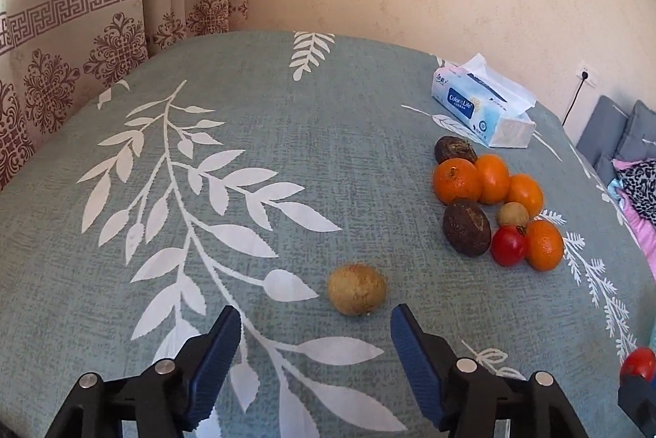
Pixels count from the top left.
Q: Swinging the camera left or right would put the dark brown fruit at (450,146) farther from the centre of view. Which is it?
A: left
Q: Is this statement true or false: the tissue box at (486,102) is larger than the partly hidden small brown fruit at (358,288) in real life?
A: true
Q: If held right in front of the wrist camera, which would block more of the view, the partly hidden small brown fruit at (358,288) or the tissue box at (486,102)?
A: the tissue box
